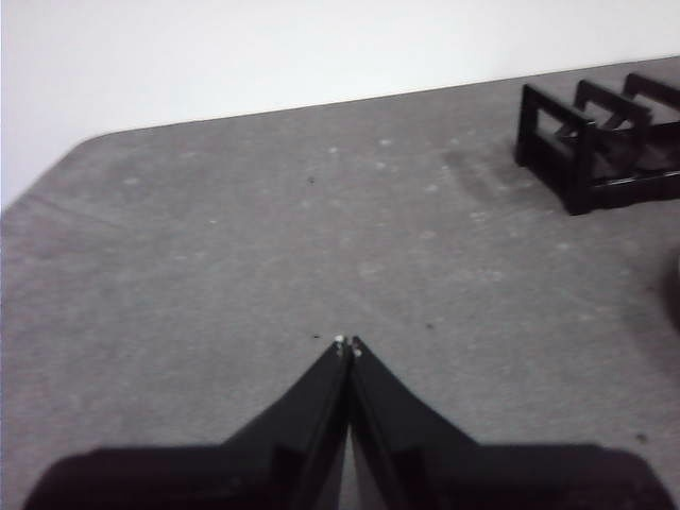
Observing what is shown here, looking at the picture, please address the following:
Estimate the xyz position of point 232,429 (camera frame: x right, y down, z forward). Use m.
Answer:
(-0.062, 0.094, 0.261)

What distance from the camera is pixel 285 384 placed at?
0.930 feet

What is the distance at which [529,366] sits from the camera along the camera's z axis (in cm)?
27.7

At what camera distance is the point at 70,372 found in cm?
31.1

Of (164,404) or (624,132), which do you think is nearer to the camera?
(164,404)

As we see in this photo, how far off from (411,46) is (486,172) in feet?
1.089

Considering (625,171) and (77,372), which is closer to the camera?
(77,372)

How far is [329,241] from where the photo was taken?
1.342ft

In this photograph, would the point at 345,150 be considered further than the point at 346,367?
Yes

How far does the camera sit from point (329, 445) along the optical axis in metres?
0.097

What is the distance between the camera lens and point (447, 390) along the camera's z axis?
268 millimetres

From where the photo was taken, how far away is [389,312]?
326mm

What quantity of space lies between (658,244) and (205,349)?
0.332 m

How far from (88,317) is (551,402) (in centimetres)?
31.5

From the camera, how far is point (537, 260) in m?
0.358

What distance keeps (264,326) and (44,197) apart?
1.270 ft

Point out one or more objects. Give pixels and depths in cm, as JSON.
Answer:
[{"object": "rack", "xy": [596, 143], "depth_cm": 37.4}]

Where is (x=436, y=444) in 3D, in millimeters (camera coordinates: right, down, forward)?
(14, 30, 77)
